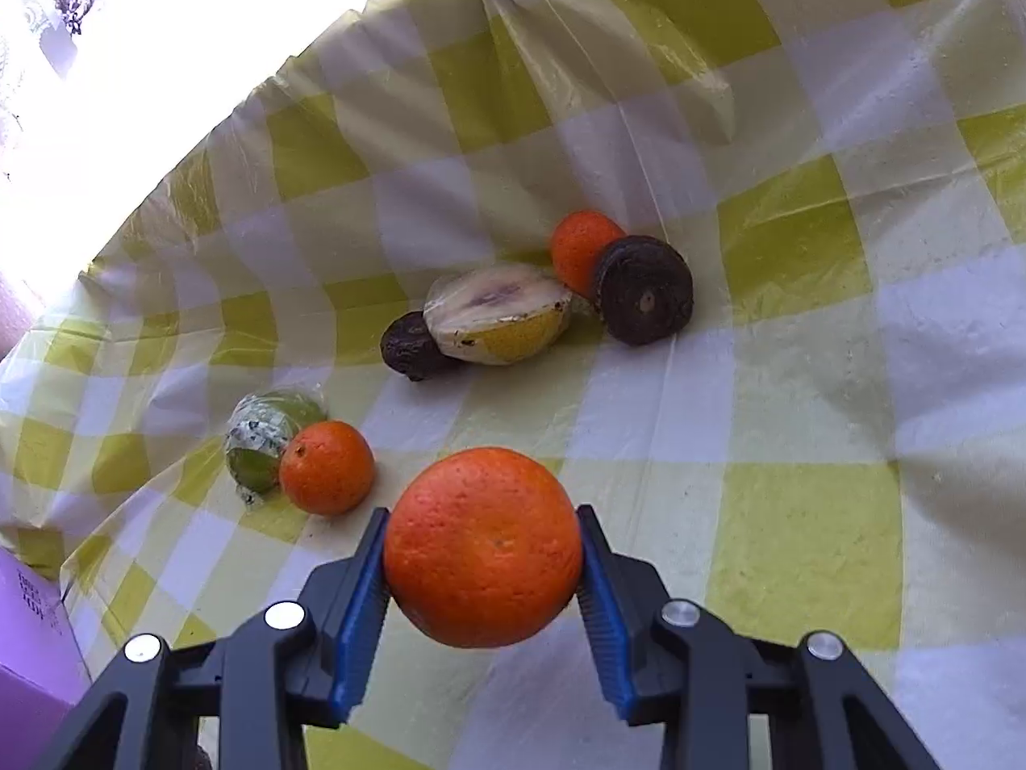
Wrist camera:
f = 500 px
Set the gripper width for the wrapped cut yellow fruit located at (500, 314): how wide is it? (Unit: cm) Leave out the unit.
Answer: 6
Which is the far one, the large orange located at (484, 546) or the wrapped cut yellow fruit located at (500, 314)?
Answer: wrapped cut yellow fruit
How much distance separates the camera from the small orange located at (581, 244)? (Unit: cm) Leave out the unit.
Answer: 19
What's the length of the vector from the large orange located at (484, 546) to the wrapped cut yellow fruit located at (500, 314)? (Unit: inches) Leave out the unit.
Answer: 5
